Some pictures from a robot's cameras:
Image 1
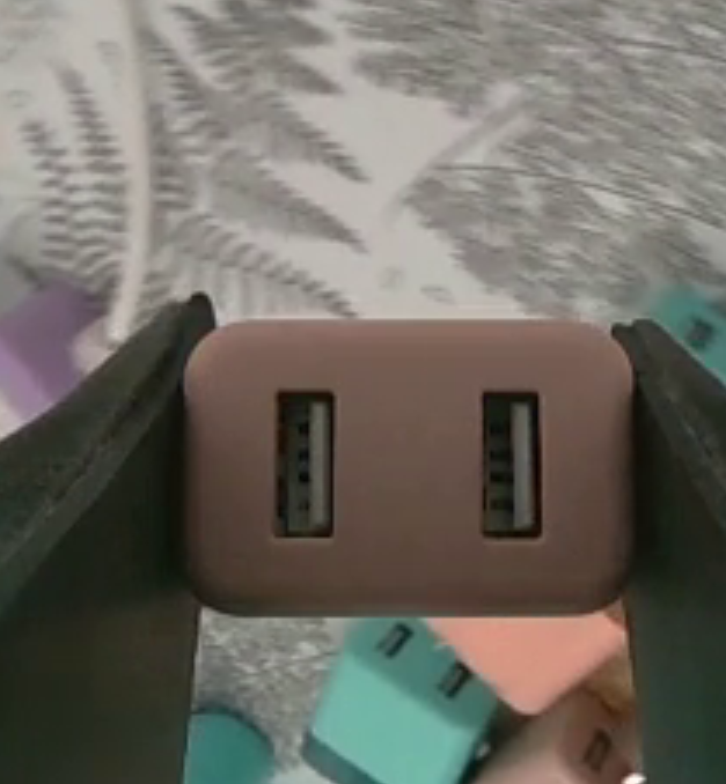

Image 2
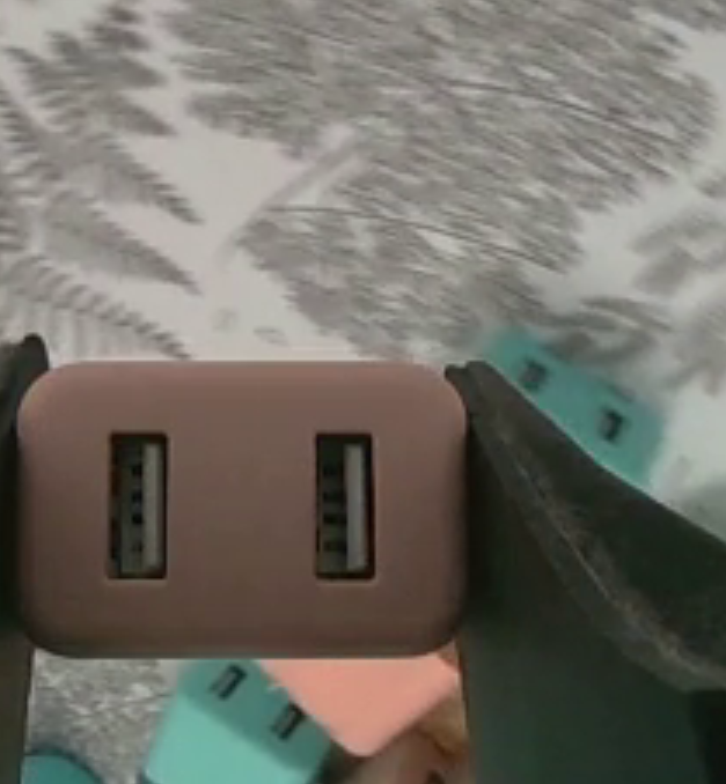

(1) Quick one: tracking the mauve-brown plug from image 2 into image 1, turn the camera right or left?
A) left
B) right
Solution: B
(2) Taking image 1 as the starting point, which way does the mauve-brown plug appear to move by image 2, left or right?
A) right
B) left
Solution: B
